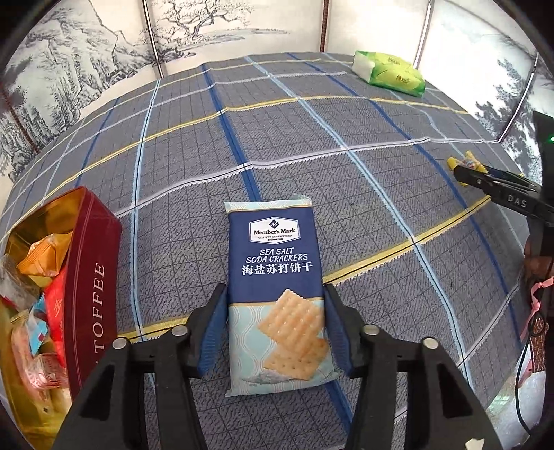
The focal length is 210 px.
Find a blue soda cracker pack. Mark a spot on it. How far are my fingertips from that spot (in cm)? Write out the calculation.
Where the fingertips would meet: pixel (275, 291), depth ≈ 13.1 cm
Blue soda cracker pack: pixel (279, 350), depth ≈ 9.4 cm
Ahead = object depth - fingertip depth = 9.4 - 13.1 = -3.7 cm
Right of the fingertips ≈ 0.2 cm
Down from the fingertips ≈ 2.2 cm
Total distance = √(ahead² + right² + down²) = √((-3.7)² + 0.2² + 2.2²) = 4.3 cm
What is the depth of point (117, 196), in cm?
16.5
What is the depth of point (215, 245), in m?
0.141
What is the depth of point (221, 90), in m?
0.259
